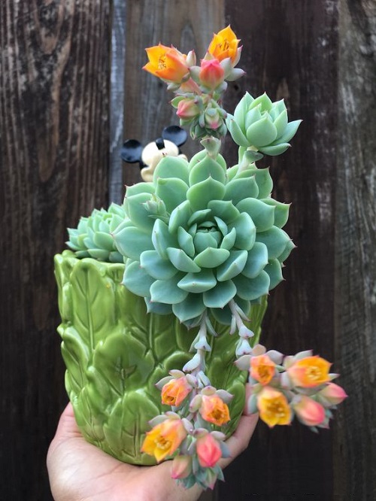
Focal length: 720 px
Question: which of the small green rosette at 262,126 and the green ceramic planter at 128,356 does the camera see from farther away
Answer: The green ceramic planter

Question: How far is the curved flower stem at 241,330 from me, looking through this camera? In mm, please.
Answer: 395 mm

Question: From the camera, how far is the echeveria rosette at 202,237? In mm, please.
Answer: 417 mm

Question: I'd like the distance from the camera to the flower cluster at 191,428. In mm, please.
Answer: 367 mm

